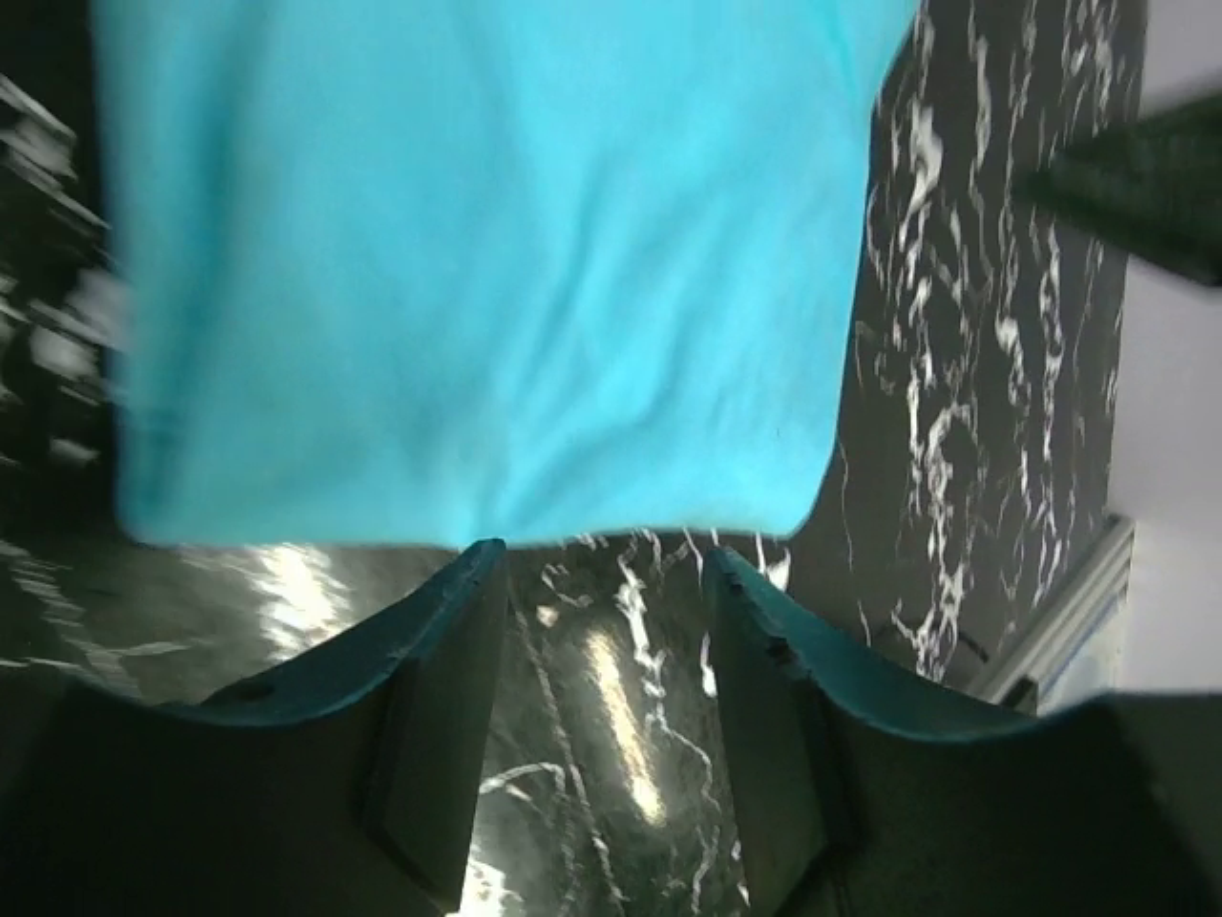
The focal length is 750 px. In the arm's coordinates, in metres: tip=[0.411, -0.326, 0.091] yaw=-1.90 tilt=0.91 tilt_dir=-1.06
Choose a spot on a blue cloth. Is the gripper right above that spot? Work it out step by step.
Blue cloth: pixel (485, 268)
Spot straight below the gripper: (477, 505)
Error right in the image ~ 0.005 m
Error up in the image ~ 0.057 m
Image right, in the arm's axes = (cos(yaw), sin(yaw)) = (cos(-1.90), sin(-1.90)) = (-0.323, -0.946)
Image up, in the arm's axes = (-sin(yaw), cos(yaw)) = (0.946, -0.323)
Move = error right * image right + error up * image up = 0.005 * (-0.323, -0.946) + 0.057 * (0.946, -0.323) = (0.052, -0.023) m
New position = tip + move = (0.411, -0.326) + (0.052, -0.023) = (0.463, -0.349) m
Distance to move = sqrt(0.052**2 + (-0.023)**2) = 0.057 m
Lined up (within 0.02 m)? 0.057 >= 0.02, so no
